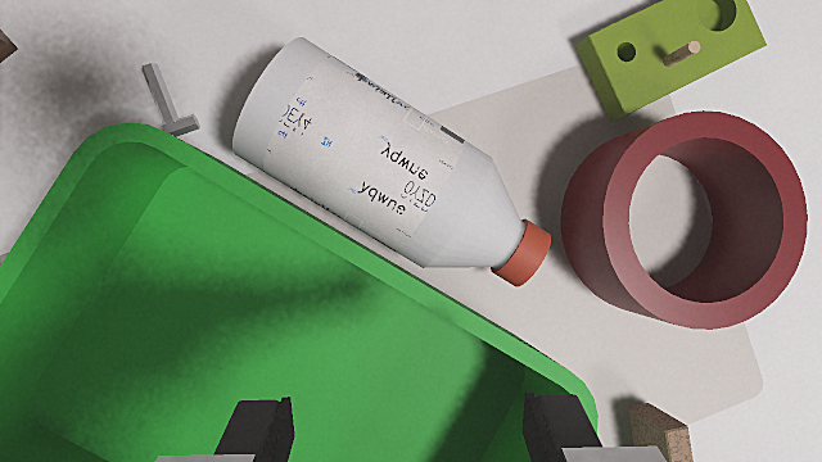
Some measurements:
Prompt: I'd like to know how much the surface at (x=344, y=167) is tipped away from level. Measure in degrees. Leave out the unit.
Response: 23

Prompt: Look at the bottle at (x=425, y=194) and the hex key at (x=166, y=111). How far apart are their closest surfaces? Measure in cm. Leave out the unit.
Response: 3.0

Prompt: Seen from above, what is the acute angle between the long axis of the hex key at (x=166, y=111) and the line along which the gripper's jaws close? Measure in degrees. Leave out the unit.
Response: 70

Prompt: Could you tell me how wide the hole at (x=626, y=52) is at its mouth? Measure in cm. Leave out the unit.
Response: 1.0

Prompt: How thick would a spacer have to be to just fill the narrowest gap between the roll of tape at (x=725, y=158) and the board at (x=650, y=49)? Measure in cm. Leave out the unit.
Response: 0.9

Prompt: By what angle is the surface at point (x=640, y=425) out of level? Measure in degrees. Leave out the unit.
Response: 90

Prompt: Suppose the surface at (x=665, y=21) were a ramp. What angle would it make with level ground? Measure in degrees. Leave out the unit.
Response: 0

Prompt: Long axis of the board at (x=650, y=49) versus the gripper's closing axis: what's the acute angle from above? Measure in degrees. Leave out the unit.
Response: 26

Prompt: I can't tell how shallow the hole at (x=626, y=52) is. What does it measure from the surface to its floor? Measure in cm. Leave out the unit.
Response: 1.2

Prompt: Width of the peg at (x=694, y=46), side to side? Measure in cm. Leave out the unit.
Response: 0.6

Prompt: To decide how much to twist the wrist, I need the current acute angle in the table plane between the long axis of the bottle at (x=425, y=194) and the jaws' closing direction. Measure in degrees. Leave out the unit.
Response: 32

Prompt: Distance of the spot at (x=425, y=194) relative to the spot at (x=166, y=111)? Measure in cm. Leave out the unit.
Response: 13.9

